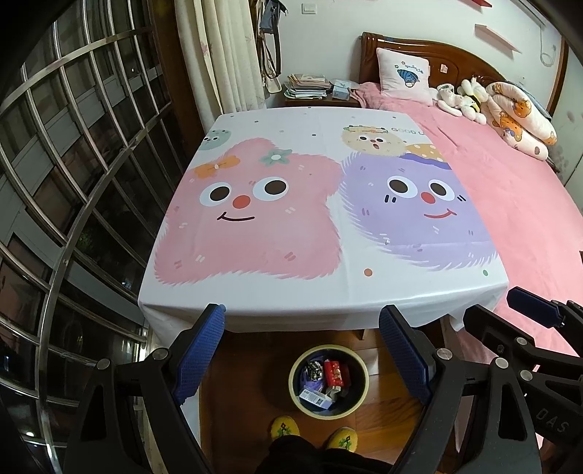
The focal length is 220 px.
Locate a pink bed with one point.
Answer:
(510, 204)

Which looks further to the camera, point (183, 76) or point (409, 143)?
point (183, 76)

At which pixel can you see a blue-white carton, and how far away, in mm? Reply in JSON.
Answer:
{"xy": [314, 397], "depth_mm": 547}

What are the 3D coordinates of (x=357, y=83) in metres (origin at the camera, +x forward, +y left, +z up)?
(1.202, -0.432, 1.041)

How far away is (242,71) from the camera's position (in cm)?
77.2

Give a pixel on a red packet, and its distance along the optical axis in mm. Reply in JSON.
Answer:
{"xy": [334, 372], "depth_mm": 595}

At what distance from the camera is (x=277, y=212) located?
386mm

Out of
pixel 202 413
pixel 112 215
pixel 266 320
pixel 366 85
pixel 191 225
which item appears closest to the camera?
pixel 266 320

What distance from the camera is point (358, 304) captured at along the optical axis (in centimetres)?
28.5

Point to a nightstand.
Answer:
(322, 103)

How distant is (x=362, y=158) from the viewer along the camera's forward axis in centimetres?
46.5

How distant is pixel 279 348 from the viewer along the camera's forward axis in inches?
30.75

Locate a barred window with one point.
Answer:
(73, 182)

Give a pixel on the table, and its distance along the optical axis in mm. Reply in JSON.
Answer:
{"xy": [255, 295], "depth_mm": 303}

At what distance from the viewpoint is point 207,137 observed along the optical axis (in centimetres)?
58.6

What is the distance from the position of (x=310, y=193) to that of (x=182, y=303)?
0.290m

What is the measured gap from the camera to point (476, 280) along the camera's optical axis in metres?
0.269

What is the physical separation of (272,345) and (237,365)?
165mm

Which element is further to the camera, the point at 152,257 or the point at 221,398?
the point at 221,398

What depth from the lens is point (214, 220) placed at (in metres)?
0.387

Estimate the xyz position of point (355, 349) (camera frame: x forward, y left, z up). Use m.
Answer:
(0.758, -0.246, -0.431)

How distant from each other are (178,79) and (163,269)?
79.2cm

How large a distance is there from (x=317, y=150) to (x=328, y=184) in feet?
0.415
